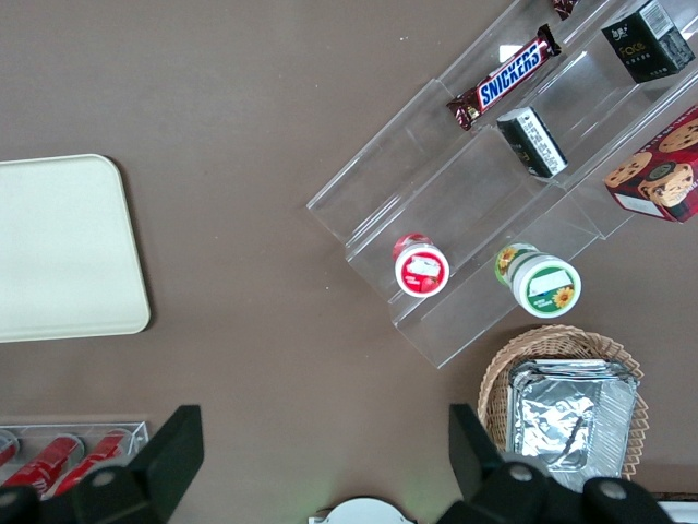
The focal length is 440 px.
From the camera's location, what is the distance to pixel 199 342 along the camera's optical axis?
636mm

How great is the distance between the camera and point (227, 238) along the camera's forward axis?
23.35 inches

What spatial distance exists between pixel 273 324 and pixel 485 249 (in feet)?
1.040

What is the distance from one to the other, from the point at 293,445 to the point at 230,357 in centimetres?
17.5

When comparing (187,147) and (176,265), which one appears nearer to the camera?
(187,147)

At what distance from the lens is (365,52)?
1.730 feet

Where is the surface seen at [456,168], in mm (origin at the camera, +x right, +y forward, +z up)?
(130, 560, 117)

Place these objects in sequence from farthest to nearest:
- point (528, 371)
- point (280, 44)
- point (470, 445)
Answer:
point (528, 371), point (280, 44), point (470, 445)

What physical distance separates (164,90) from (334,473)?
60.5 centimetres

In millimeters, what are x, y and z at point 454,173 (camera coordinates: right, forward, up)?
(128, 563, 112)

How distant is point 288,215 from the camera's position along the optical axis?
0.583 meters

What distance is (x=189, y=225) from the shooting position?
59.0 cm

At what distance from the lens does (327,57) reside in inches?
20.86

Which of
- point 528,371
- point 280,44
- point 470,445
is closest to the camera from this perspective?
point 470,445

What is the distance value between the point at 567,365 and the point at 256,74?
1.789 ft

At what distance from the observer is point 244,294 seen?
614 millimetres

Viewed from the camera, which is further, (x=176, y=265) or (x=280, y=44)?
(x=176, y=265)

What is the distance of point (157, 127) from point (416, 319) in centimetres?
42.3

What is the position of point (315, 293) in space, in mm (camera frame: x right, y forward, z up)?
(-56, 611, -48)

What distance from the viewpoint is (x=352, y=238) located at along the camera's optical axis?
1.909ft

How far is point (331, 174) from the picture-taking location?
56.7cm

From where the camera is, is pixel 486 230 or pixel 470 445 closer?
pixel 470 445

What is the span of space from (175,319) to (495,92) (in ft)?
1.692
